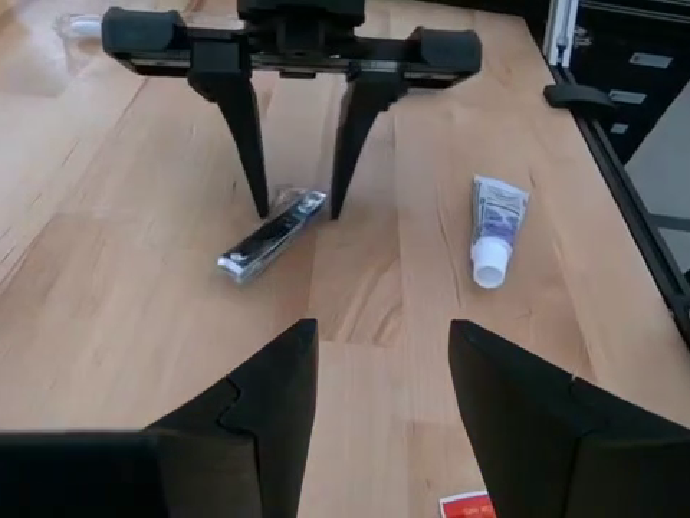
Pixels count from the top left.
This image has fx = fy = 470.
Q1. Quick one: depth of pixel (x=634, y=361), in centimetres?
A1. 22.7cm

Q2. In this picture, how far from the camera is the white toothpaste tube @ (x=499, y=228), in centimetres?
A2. 24.4cm

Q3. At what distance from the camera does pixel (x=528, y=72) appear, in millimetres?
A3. 423mm

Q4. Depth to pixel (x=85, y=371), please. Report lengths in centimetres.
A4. 19.0cm

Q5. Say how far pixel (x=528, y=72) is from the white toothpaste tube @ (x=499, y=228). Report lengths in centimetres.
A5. 25.1cm

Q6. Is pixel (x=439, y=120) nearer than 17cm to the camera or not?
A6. nope

